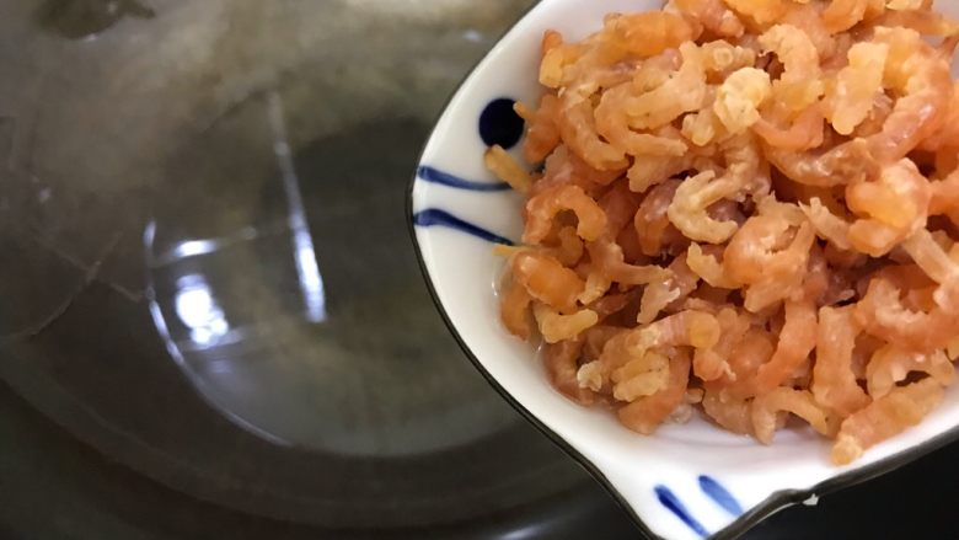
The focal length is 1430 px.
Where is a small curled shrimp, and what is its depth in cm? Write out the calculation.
Location: (885, 418)
Edge pixels: (831, 455), (939, 385)
Apparent span = √((939 − 831)² + (455 − 385)²) = 129 px
True span ≈ 2.0 cm
Distance from the camera = focal length × true span / apparent span = 1430 × 2.0 / 129 = 22.2 cm
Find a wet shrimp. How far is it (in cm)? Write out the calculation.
Location: (794, 65)
Edge pixels: (782, 25), (805, 107)
Apparent span = √((805 − 782)² + (107 − 25)²) = 85 px
True span ≈ 1.4 cm
Distance from the camera = focal length × true span / apparent span = 1430 × 1.4 / 85 = 23.6 cm
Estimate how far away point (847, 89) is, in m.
0.227
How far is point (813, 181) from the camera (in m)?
0.229
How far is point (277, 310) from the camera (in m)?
0.336
